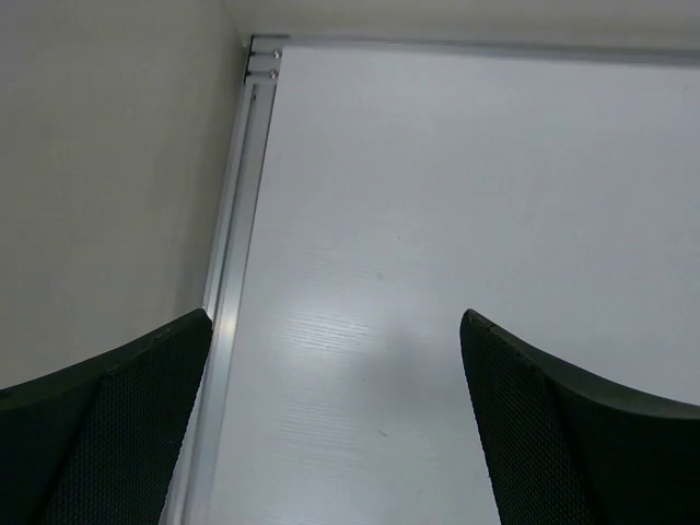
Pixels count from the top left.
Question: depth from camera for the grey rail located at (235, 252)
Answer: Roughly 49.6 cm from the viewpoint.

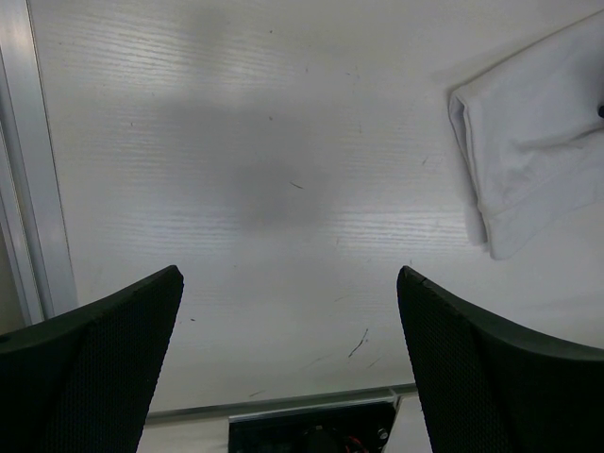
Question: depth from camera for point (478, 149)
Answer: Roughly 33.0 cm from the viewpoint.

